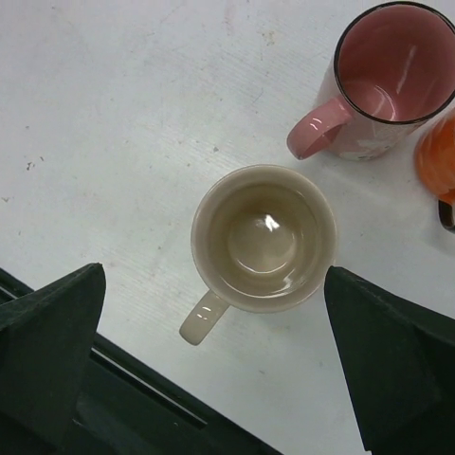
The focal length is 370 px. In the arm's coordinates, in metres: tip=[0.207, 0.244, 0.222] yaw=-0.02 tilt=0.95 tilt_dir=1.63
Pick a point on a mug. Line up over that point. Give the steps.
Mug: pixel (264, 234)
Where the gripper would land: (241, 261)
Error right in the picture ≈ 0.022 m
Error up in the picture ≈ 0.026 m
Picture right, in the arm's axes = (cos(yaw), sin(yaw)) = (cos(-0.02), sin(-0.02)) = (1.000, -0.020)
Picture up, in the arm's axes = (-sin(yaw), cos(yaw)) = (0.020, 1.000)
Move = error right · picture right + error up · picture up = 0.022 · (1.000, -0.020) + 0.026 · (0.020, 1.000) = (0.023, 0.026) m
Goal = tip + move = (0.207, 0.244) + (0.023, 0.026) = (0.230, 0.270) m
Length of the move = √(0.023² + 0.026²) = 0.035 m
Lined up already (within 0.02 m)? 0.035 ≥ 0.02, so no
